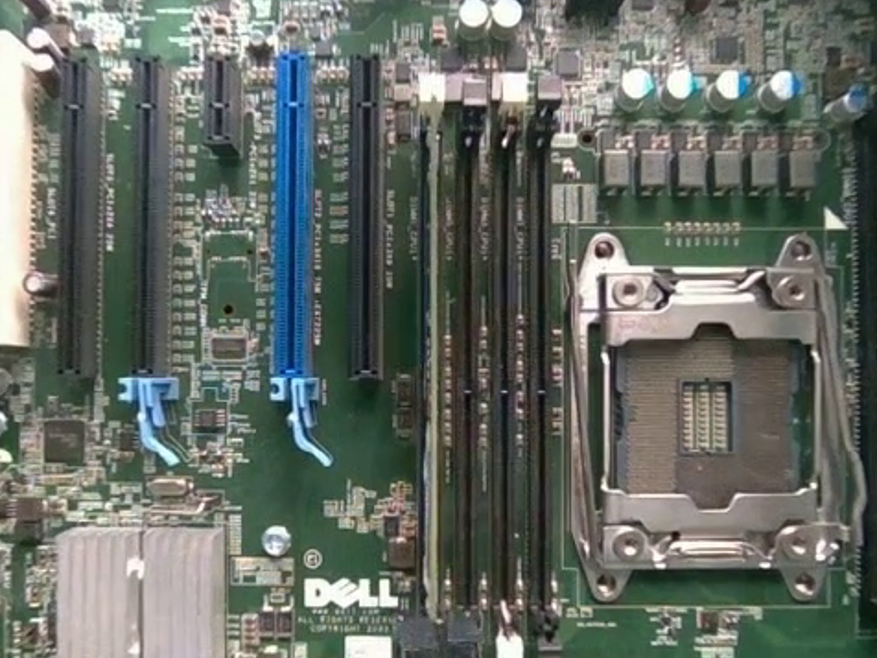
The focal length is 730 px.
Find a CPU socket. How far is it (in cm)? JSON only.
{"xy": [712, 450], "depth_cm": 20.4}
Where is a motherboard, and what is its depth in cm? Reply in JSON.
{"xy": [496, 281], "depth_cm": 20.7}
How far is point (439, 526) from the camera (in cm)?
20.4
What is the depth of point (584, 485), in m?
0.20
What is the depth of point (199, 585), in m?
0.20
